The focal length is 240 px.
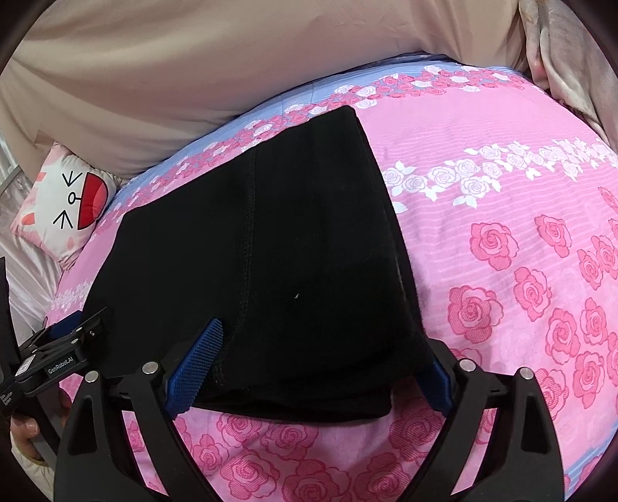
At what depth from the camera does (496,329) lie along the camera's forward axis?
89 millimetres

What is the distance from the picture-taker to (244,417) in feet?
0.359

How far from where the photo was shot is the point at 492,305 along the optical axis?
98 mm

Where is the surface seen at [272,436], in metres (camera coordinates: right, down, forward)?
(-0.019, 0.098, 0.098)

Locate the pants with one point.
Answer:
(270, 251)

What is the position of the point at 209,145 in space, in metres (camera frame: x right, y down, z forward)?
(-0.213, -0.233, 0.452)

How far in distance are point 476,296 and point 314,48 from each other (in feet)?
1.500

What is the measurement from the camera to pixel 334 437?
0.294ft

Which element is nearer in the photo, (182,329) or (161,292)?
(182,329)

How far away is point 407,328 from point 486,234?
0.341 ft

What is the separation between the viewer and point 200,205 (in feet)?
0.541

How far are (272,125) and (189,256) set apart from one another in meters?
0.319

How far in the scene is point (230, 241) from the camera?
0.434 feet

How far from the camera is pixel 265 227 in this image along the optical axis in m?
0.122

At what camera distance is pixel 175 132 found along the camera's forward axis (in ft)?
1.555

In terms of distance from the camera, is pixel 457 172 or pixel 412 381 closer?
pixel 412 381

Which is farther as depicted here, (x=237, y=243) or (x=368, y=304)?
(x=237, y=243)

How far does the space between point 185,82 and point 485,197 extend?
1.696ft
